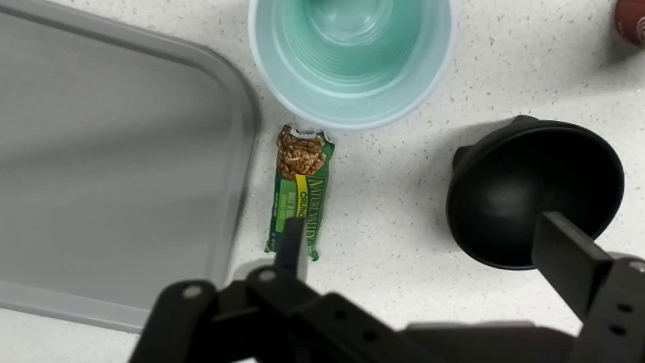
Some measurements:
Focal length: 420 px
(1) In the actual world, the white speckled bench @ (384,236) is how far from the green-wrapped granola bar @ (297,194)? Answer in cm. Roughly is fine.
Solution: approx 10 centimeters
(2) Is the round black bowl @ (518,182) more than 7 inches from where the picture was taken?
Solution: yes
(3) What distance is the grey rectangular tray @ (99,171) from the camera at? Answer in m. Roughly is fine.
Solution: I'd estimate 0.36 meters.
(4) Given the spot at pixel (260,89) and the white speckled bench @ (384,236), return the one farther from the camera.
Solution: It's the white speckled bench @ (384,236).
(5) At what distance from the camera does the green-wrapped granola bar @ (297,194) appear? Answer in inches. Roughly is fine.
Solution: Somewhere near 13 inches.
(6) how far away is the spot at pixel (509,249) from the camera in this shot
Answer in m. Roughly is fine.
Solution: The spot at pixel (509,249) sits about 0.34 meters away.
